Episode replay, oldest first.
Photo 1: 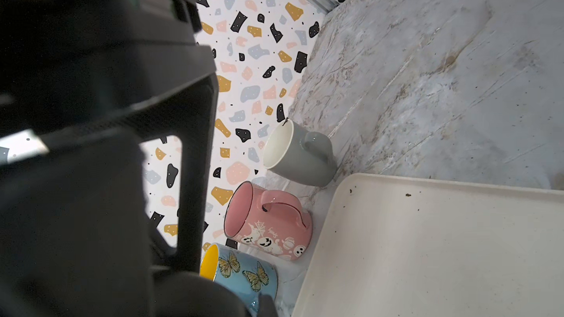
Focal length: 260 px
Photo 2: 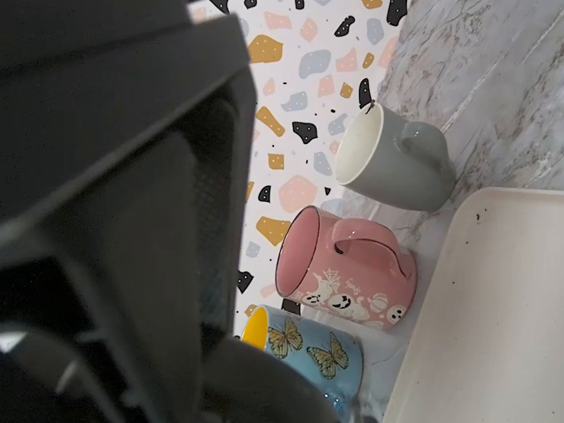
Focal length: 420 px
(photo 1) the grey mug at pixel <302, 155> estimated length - 117 mm
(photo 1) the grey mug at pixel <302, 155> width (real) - 81 mm
